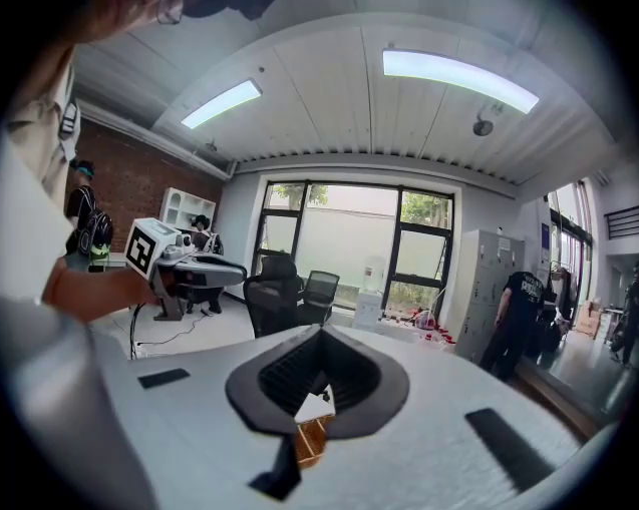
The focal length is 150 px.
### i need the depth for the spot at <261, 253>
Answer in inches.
120.6in

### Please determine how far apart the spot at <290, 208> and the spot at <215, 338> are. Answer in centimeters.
250.4cm

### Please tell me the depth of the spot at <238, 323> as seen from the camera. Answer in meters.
2.063m

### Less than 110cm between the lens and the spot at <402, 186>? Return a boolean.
false

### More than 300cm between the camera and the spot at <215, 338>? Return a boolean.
false

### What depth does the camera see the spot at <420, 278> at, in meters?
2.128m

